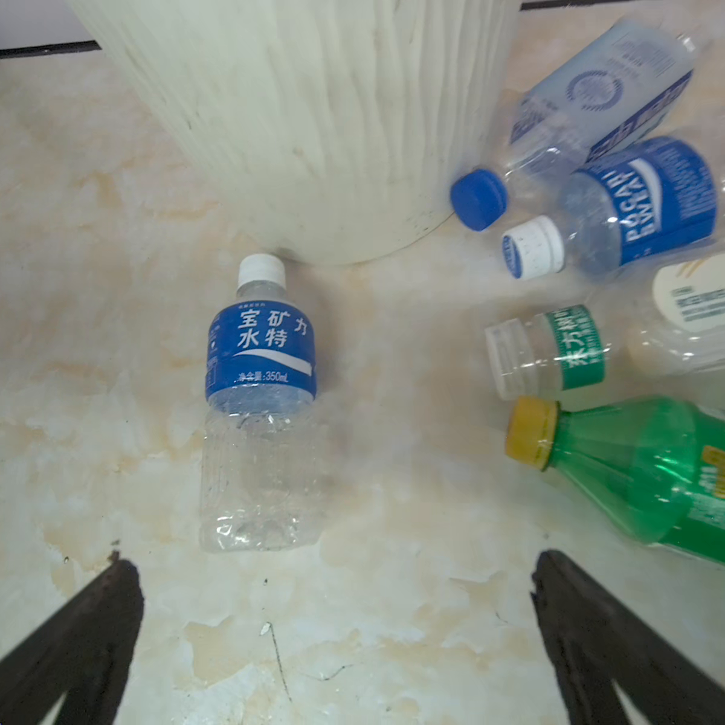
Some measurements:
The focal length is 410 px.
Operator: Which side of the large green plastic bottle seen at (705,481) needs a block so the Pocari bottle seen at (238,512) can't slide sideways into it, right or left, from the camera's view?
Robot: left
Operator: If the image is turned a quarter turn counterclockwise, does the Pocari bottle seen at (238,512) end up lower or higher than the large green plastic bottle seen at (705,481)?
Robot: lower
